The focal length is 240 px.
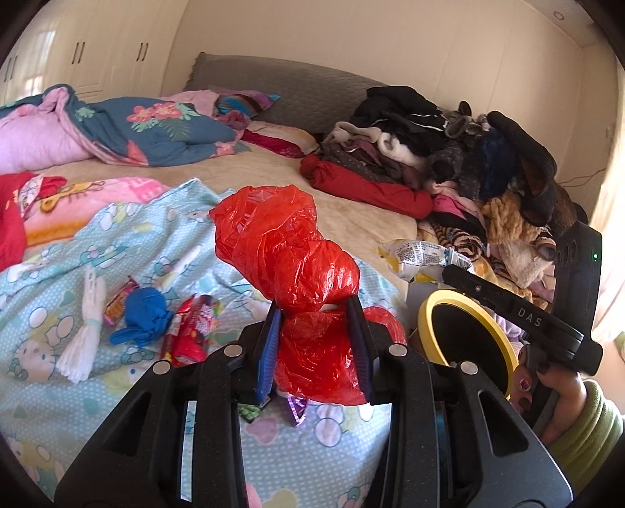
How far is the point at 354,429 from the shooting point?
202 millimetres

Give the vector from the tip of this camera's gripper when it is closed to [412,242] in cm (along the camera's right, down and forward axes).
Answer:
(9.0, -4.0, 7.3)

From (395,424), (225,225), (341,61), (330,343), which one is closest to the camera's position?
(395,424)

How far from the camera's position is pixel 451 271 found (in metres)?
0.19

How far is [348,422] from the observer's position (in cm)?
20.7

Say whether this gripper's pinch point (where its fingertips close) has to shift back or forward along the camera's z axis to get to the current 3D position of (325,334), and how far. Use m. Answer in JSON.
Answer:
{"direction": "back", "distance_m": 0.026}

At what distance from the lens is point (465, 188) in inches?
30.41

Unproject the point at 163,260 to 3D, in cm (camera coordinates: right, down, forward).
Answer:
(-21.9, 1.8, 30.5)

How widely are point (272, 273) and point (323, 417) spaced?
188 millimetres

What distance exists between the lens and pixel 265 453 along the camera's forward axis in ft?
0.52

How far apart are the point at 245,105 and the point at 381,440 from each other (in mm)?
1685

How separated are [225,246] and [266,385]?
0.268ft

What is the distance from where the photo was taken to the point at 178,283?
0.30 metres

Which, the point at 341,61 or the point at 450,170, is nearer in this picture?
the point at 450,170

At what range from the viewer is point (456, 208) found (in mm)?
850

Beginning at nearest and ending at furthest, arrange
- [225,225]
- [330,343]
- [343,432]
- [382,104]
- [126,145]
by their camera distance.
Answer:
1. [330,343]
2. [225,225]
3. [343,432]
4. [126,145]
5. [382,104]

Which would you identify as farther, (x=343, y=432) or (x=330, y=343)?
(x=343, y=432)

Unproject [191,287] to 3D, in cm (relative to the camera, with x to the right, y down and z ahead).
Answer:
(-16.6, 5.2, 29.8)

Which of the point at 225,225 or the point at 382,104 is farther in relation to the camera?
the point at 382,104

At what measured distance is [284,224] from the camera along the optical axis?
0.412 ft

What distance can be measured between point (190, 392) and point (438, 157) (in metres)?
1.01

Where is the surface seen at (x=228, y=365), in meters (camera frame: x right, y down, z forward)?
(-0.027, 0.038, 0.068)

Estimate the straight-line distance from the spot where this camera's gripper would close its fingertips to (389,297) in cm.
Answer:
30.4

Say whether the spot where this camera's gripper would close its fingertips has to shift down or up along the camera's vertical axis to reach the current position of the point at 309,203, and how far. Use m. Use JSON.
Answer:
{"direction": "up", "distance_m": 0.062}

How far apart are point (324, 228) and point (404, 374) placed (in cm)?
54.1

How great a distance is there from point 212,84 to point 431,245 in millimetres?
2097

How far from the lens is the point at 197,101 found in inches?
40.50
